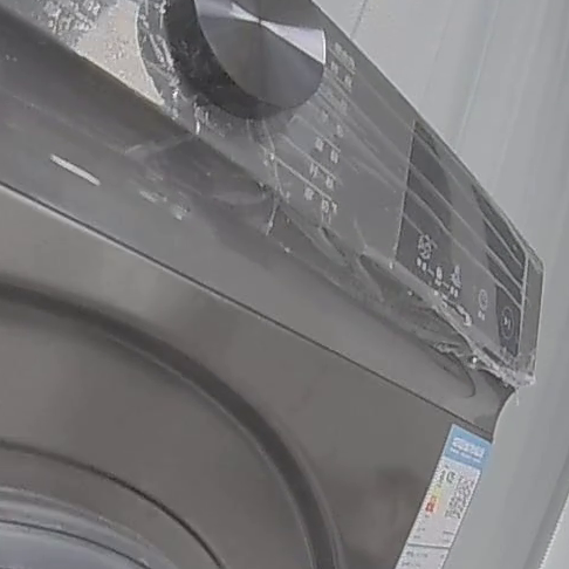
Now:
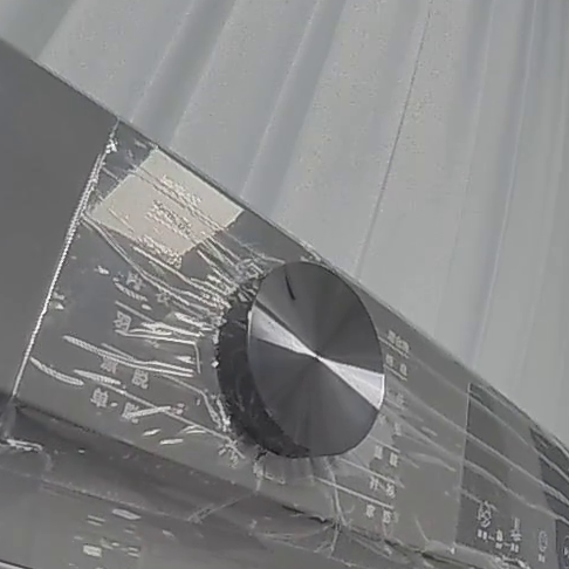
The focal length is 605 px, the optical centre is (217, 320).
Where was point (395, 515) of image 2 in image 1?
[333, 208]
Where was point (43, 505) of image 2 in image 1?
out of view
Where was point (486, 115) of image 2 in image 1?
out of view
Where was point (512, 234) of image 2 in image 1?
[485, 88]
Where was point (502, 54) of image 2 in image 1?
out of view
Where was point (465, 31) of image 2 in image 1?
out of view
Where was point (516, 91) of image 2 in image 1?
out of view
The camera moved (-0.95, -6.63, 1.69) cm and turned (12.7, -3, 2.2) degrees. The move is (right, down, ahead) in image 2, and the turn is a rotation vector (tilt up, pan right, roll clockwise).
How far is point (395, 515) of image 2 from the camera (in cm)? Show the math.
Match in image 1: (333, 208)
Lens distortion: too large to triangulate
Estimated depth ≈ 21.4 cm
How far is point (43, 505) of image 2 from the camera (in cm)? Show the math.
Match in image 1: out of view, so can't triangulate
Estimated depth ≈ 14.6 cm
